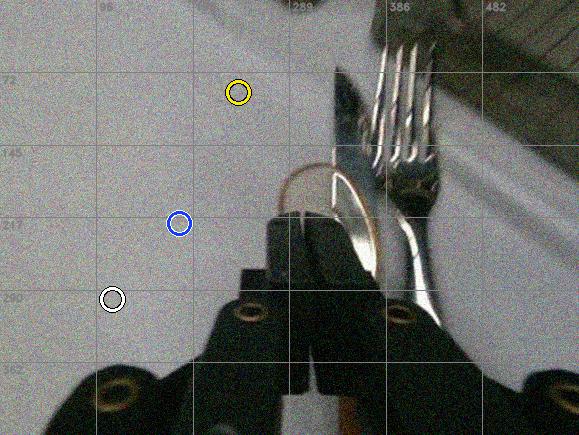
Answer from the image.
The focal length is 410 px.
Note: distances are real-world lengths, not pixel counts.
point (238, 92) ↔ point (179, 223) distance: 2.5 inches
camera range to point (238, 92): 6.8 inches
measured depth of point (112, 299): 5.2 inches
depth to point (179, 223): 5.7 inches
